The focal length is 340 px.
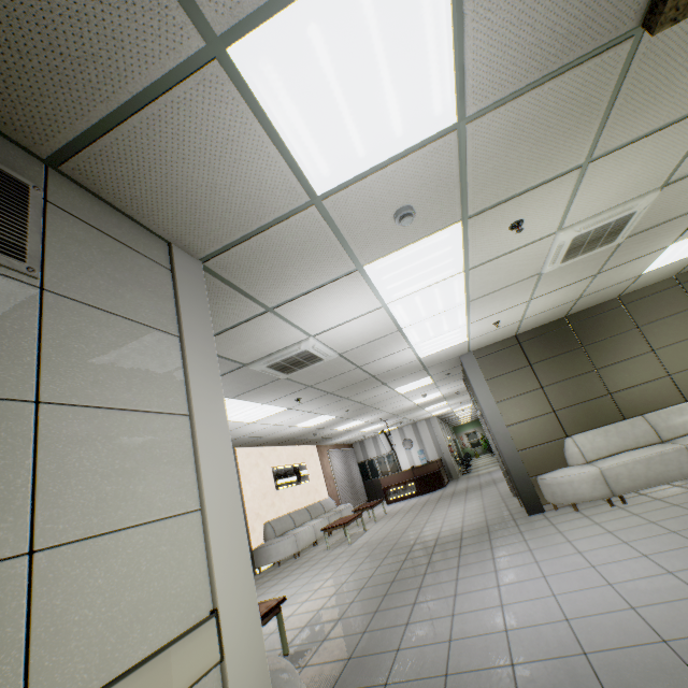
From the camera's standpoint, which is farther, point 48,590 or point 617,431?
point 617,431

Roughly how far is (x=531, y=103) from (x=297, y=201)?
61.4 inches

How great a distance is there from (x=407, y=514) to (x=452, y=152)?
1113 cm

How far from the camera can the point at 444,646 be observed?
3021 mm

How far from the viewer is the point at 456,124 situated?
6.89 feet

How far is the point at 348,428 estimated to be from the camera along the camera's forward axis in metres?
13.3

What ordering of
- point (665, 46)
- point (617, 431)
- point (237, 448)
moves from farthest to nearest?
point (237, 448) > point (617, 431) > point (665, 46)

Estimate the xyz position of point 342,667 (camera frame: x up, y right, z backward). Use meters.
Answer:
(-3.01, -0.02, -3.21)

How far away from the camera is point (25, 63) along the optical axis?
51.2 inches

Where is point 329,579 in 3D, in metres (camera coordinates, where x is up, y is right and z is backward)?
(-4.30, -0.26, -6.27)

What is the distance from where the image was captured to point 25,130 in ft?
4.90

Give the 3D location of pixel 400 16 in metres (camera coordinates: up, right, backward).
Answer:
(1.43, 0.25, -1.50)

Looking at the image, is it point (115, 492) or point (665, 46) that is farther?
point (665, 46)

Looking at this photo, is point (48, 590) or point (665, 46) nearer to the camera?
point (48, 590)

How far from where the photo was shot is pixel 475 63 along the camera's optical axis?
1785mm

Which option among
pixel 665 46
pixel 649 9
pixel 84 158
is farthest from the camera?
pixel 665 46

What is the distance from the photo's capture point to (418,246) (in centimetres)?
319

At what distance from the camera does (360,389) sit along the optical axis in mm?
7859

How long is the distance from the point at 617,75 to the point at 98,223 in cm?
314

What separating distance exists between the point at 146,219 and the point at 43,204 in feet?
1.84

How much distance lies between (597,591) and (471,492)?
889cm

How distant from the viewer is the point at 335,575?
6422 millimetres

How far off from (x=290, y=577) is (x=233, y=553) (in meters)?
6.85
